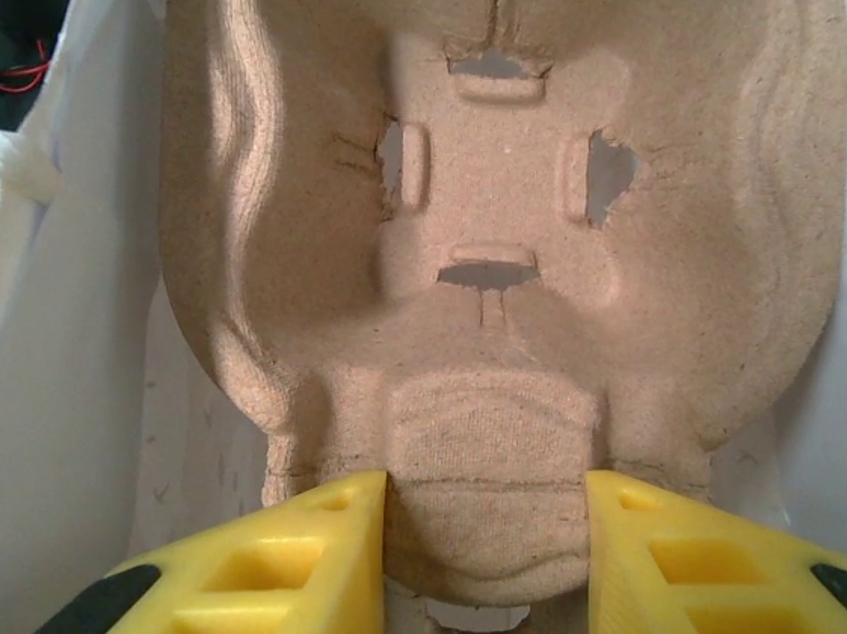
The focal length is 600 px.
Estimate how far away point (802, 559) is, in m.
0.06
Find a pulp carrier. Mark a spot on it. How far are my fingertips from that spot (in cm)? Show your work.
Where the fingertips would meet: at (487, 502), depth ≈ 9.3 cm
Pulp carrier: at (498, 136), depth ≈ 12.8 cm
Forward = object depth - fingertip depth = 12.8 - 9.3 = 3.5 cm
Right of the fingertips ≈ 0.3 cm
Down from the fingertips ≈ -6.6 cm
Total distance = sqrt(forward^2 + right^2 + down^2) = sqrt(3.5^2 + 0.3^2 + (-6.6)^2) = 7.5 cm
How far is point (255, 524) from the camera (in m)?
0.07
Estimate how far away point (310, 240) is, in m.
0.10
